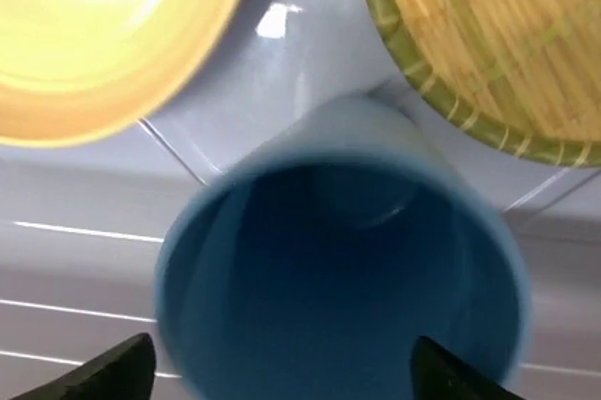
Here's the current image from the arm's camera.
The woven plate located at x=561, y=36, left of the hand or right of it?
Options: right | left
right
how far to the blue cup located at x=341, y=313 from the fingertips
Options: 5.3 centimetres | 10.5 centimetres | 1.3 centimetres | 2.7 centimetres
5.3 centimetres
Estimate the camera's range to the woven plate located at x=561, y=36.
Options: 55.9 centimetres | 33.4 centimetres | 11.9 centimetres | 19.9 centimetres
19.9 centimetres
